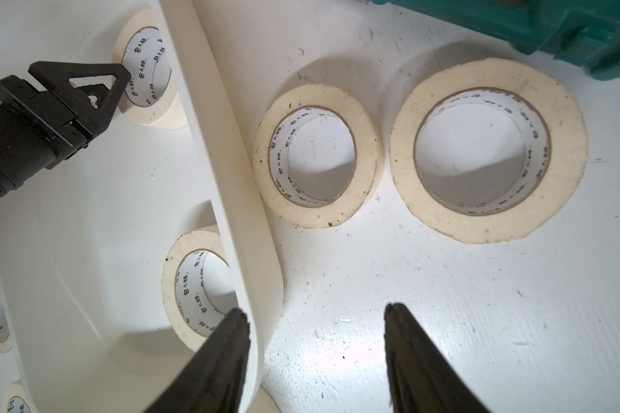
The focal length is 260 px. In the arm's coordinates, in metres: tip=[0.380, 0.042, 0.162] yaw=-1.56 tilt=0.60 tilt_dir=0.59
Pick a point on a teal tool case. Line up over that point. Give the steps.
Teal tool case: pixel (597, 14)
Spot straight below the gripper: (370, 240)
Error right in the picture ≈ 0.129 m
Error up in the picture ≈ 0.136 m
Picture right, in the arm's axes = (cos(yaw), sin(yaw)) = (cos(-1.56), sin(-1.56)) = (0.011, -1.000)
Picture up, in the arm's axes = (-sin(yaw), cos(yaw)) = (1.000, 0.011)
Move = error right × picture right + error up × picture up = 0.129 × (0.011, -1.000) + 0.136 × (1.000, 0.011) = (0.137, -0.128) m
New position = tip + move = (0.380, 0.042) + (0.137, -0.128) = (0.517, -0.086) m
Distance to move = √(0.137² + (-0.128)²) = 0.187 m
Lined up before moving (within 0.02 m)? 0.187 ≥ 0.02, so no
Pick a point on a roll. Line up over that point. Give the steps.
Roll: pixel (501, 84)
Spot straight below the gripper: (370, 240)
Error right in the picture ≈ 0.090 m
Error up in the picture ≈ 0.110 m
Picture right, in the arm's axes = (cos(yaw), sin(yaw)) = (cos(-1.56), sin(-1.56)) = (0.011, -1.000)
Picture up, in the arm's axes = (-sin(yaw), cos(yaw)) = (1.000, 0.011)
Move = error right × picture right + error up × picture up = 0.090 × (0.011, -1.000) + 0.110 × (1.000, 0.011) = (0.111, -0.089) m
New position = tip + move = (0.380, 0.042) + (0.111, -0.089) = (0.491, -0.047) m
Distance to move = √(0.111² + (-0.089)²) = 0.142 m
Lined up before moving (within 0.02 m)? 0.142 ≥ 0.02, so no
